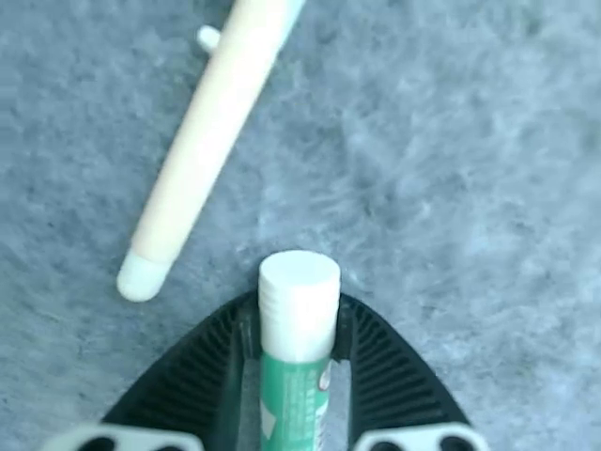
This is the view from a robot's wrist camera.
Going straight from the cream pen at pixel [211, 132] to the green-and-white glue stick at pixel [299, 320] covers 0.048 m.
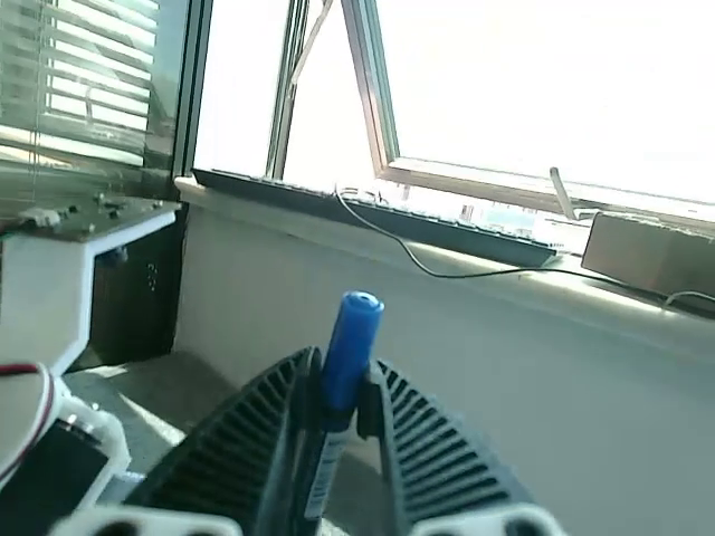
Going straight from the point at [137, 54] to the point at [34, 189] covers 0.221 m.
